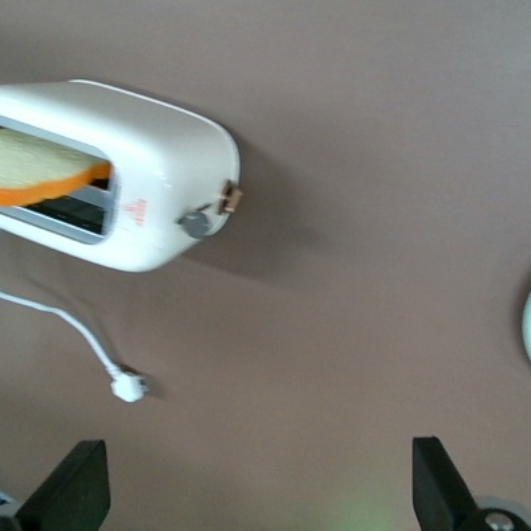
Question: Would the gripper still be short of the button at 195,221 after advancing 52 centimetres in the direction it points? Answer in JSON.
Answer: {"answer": false}

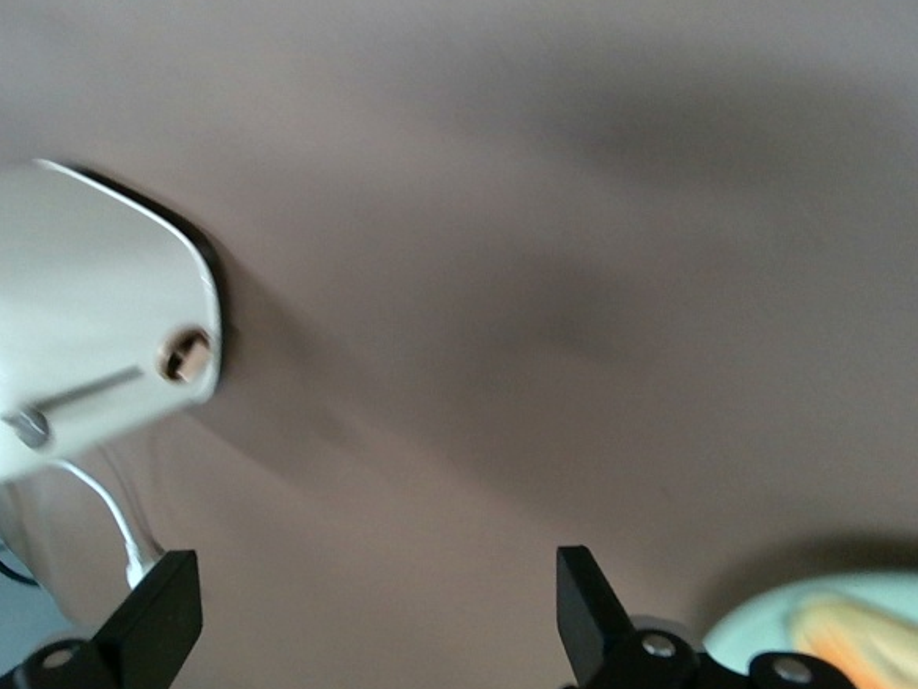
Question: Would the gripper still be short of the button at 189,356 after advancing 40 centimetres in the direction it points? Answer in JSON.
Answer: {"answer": false}

